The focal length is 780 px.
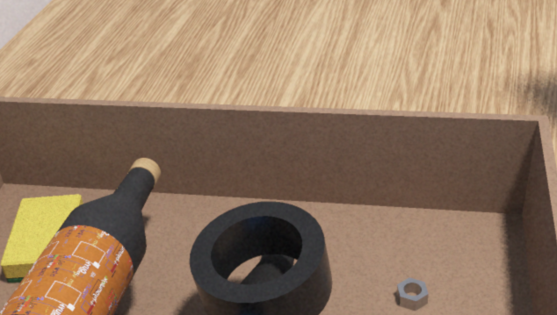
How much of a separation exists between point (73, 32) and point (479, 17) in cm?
61.4

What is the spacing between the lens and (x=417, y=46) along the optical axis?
109.8 cm

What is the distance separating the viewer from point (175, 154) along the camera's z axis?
835mm

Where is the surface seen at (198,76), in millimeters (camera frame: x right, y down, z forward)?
(-111, -112, 1075)

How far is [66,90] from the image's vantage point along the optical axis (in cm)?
107.0

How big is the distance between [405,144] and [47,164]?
1.311 feet

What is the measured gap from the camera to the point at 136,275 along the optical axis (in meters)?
0.772

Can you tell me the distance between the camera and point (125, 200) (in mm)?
694

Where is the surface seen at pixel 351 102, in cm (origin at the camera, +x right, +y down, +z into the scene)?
(9.3, -7.1, 100.0)

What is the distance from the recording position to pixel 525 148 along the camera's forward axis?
2.485 feet

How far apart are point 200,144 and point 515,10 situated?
58.3 centimetres

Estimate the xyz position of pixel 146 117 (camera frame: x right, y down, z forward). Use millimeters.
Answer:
(-138, -42, 810)

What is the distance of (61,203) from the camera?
826 mm

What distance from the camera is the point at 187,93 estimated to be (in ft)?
3.422

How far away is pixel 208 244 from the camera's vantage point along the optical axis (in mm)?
646
